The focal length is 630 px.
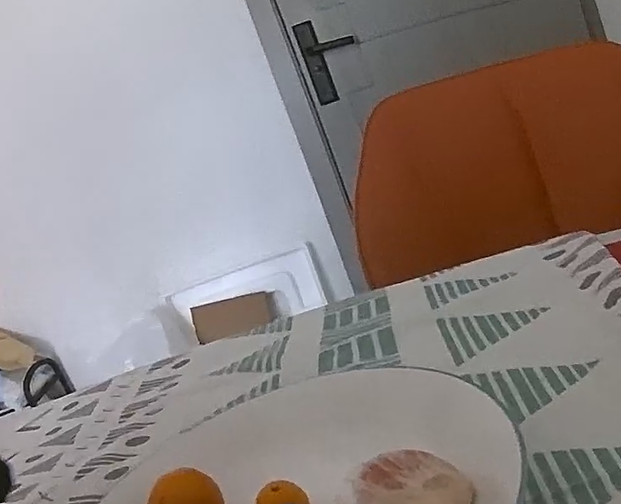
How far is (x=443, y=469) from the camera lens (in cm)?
21.6

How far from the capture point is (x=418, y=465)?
0.217 metres

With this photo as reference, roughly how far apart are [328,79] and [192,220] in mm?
554

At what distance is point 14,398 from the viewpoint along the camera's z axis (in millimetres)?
1774

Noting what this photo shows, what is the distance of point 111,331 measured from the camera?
1.948 meters

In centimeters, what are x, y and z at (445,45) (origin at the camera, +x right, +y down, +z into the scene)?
(34.6, -56.7, 162.2)

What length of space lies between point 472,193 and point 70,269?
4.917 ft

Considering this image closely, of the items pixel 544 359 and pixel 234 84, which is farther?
pixel 234 84

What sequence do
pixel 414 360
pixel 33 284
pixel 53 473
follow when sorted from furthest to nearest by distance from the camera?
pixel 33 284, pixel 53 473, pixel 414 360

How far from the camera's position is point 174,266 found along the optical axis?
1.869 m

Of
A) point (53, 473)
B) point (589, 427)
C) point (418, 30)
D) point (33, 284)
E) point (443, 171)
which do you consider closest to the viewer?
point (589, 427)

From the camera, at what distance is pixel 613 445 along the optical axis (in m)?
0.239

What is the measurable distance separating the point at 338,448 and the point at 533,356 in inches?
5.04

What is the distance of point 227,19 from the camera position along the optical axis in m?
1.668

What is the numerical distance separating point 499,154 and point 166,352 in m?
1.223

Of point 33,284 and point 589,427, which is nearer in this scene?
point 589,427

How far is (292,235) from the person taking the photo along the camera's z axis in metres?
1.805

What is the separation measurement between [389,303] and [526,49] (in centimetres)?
133.8

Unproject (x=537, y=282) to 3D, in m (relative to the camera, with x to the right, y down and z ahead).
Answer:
(0.164, 0.019, 0.441)

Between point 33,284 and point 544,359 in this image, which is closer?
point 544,359

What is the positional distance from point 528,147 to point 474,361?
0.488m

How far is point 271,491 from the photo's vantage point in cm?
26.3

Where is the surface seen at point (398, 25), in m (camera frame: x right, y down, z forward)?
(0.219, -0.618, 1.622)
